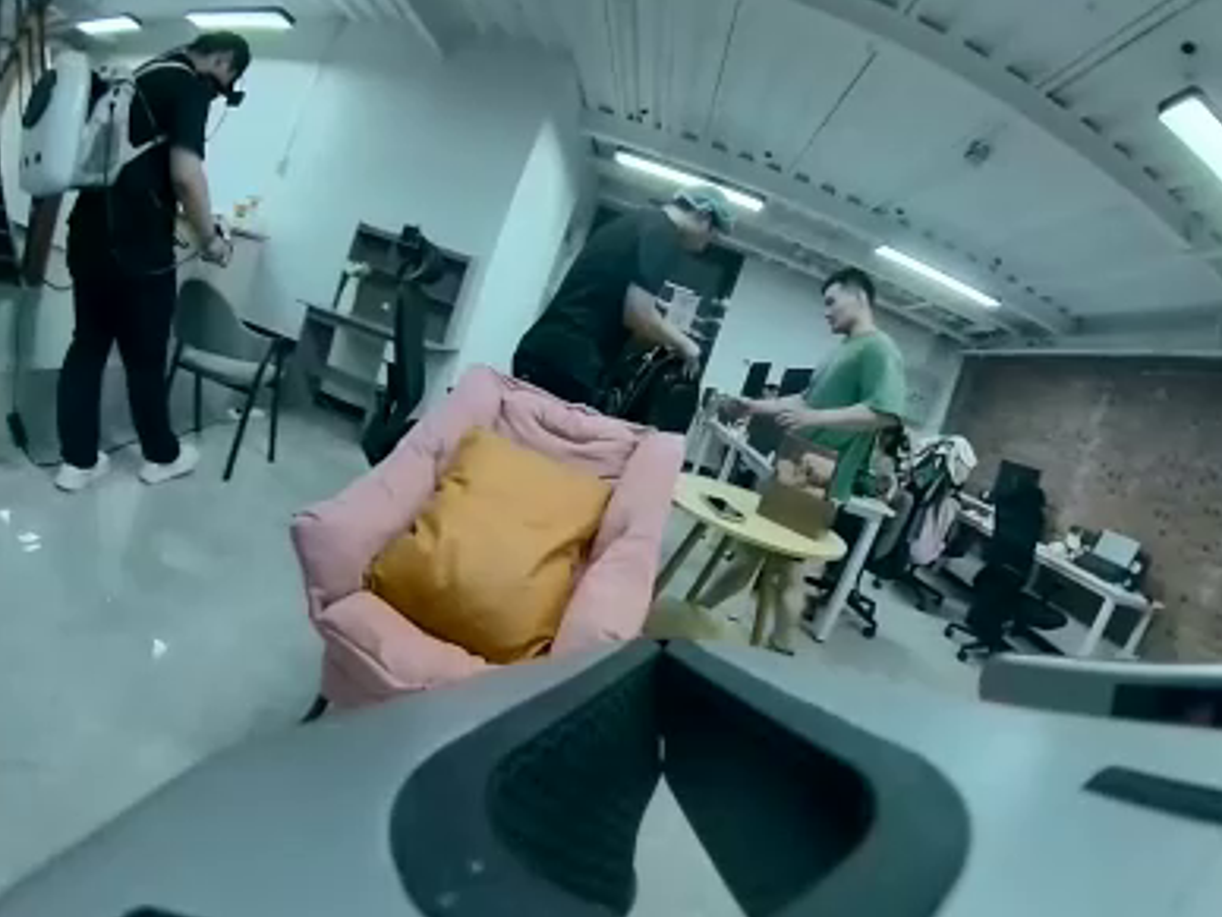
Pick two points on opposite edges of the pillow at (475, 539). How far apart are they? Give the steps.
Physical size ≈ 31.8 cm
Edges: (420, 515), (570, 581)
Size in the image = √((570 − 420)² + (581 − 515)²) = 164 px
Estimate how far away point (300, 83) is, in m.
2.72
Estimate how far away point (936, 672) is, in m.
2.11
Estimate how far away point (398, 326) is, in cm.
147.9
